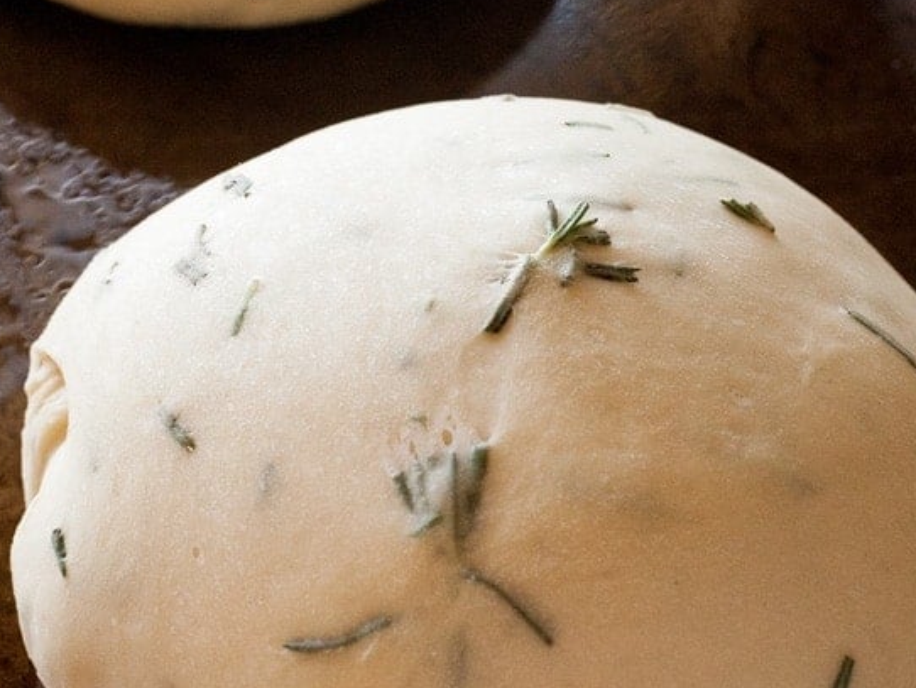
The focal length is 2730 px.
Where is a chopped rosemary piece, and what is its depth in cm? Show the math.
Position in the image: (551, 245)
Edge pixels: (482, 328), (604, 229)
Apparent span = sqrt((604 - 482)^2 + (328 - 229)^2) = 157 px
True span ≈ 2.5 cm
Distance = focal length * true span / apparent span = 2730 * 2.5 / 157 = 43.5 cm
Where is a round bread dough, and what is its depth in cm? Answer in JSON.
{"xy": [523, 531], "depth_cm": 41.2}
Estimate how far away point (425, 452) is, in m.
0.42
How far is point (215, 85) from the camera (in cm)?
56.3
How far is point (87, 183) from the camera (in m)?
0.54
